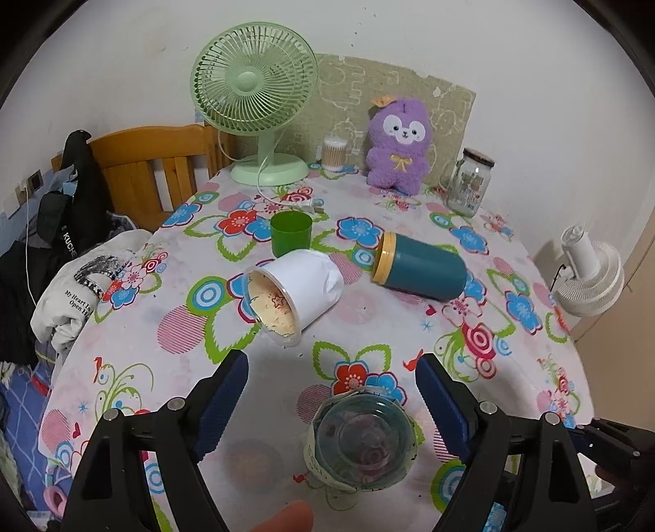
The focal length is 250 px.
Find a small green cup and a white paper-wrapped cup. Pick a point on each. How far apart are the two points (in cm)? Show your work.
Small green cup: pixel (299, 224), depth: about 31.5 cm
White paper-wrapped cup: pixel (310, 281), depth: about 20.9 cm
Difference in the image plane: about 7.9 cm
Depth difference = 31.5 - 20.9 = 10.6 cm
Distance = sqrt(difference in the image plane^2 + depth difference^2) = sqrt(7.9^2 + 10.6^2) = 13.2 cm
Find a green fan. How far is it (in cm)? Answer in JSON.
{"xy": [253, 78], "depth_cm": 27.2}
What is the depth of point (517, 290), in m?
0.33
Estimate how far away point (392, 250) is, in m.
0.26
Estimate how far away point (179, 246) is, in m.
0.31
